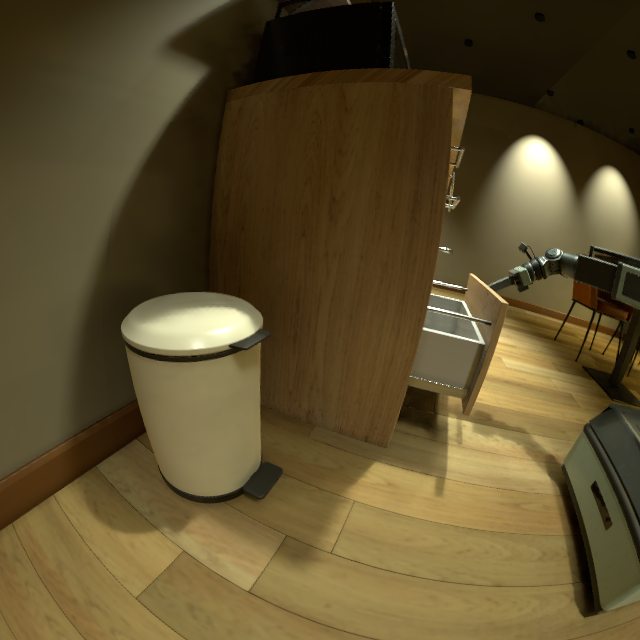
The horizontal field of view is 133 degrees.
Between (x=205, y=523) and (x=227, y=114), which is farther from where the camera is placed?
(x=227, y=114)

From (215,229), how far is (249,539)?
0.732m

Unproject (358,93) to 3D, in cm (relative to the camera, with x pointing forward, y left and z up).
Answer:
(45.2, -8.3, 48.8)

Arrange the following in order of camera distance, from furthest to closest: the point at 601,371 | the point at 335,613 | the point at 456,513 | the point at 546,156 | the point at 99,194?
the point at 546,156, the point at 601,371, the point at 456,513, the point at 99,194, the point at 335,613

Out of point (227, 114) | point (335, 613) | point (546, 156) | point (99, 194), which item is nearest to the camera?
point (335, 613)

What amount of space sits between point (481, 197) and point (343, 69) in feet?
9.613

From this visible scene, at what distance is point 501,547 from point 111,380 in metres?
0.927

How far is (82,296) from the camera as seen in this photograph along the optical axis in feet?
1.298

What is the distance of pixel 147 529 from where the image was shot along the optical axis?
34.4 cm

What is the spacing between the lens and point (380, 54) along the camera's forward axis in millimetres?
425

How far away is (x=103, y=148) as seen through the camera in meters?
0.339

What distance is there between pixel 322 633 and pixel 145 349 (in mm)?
509

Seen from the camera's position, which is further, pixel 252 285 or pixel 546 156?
pixel 546 156

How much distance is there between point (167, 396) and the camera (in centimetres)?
34.8

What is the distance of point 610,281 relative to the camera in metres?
0.416

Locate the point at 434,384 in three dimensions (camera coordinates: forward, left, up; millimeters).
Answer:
(618, -277, -156)

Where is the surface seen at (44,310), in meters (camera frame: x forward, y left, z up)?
(0.320, 0.495, 0.017)

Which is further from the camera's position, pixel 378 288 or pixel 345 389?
pixel 345 389

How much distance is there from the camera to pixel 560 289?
2468 mm

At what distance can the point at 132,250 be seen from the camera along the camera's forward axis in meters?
0.486

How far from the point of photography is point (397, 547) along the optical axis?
38.9 centimetres

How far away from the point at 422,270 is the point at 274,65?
2.229 feet

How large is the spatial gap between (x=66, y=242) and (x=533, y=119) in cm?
416.0
